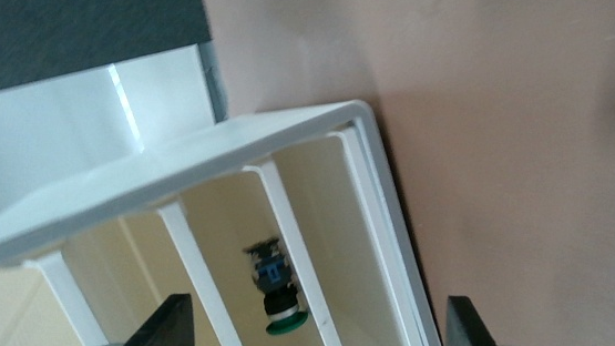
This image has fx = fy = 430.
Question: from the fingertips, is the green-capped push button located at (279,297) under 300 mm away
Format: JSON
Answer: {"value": true}

